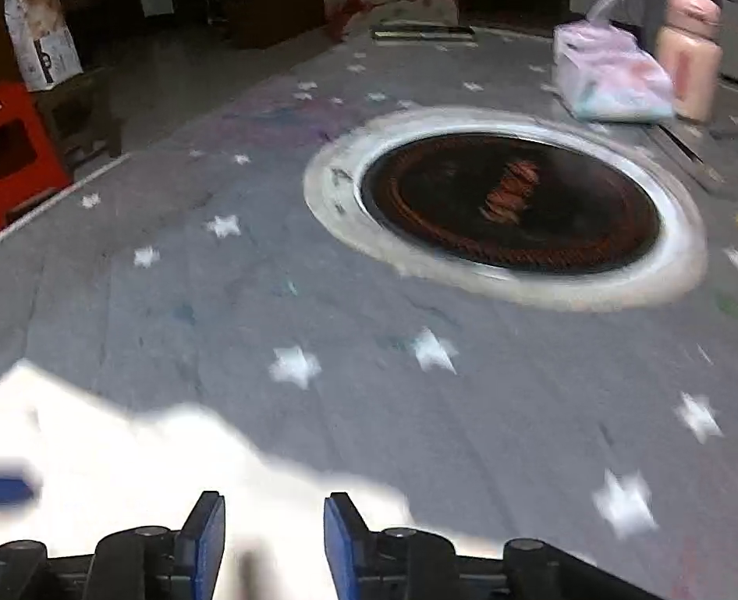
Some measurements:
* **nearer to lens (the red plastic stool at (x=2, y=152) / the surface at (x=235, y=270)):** The surface at (x=235, y=270).
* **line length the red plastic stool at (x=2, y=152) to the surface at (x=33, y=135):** 123 millimetres.
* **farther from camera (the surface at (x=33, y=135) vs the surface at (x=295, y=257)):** The surface at (x=33, y=135).
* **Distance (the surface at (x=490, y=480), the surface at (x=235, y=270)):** 198 millimetres.
